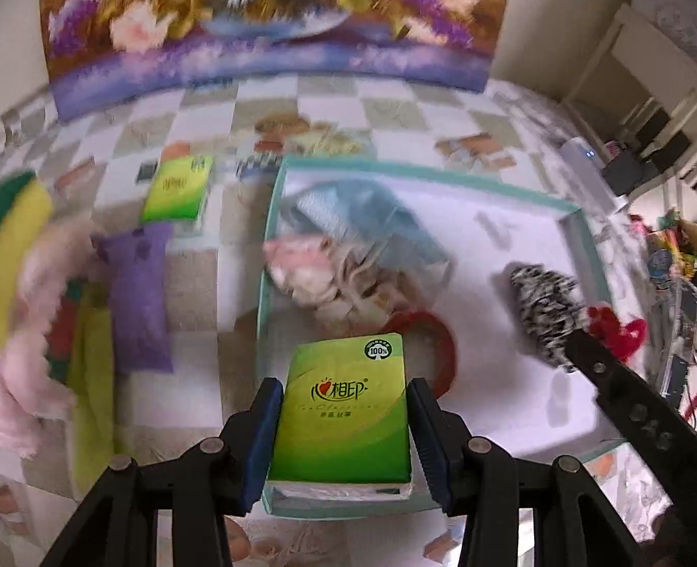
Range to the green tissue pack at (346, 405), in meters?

0.104 m

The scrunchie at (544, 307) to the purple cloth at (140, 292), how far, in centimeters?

27.8 cm

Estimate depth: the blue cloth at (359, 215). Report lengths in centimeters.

19.3 cm

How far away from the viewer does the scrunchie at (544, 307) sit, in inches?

7.9 in

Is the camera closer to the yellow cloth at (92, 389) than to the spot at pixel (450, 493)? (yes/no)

no

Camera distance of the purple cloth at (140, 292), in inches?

6.6 in

